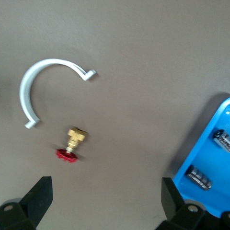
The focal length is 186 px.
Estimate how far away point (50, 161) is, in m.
0.459
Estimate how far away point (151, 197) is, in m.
0.467
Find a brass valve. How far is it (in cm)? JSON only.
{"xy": [73, 143], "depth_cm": 41.5}
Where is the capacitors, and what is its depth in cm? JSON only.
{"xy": [199, 178], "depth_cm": 41.6}
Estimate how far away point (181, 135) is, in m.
0.427
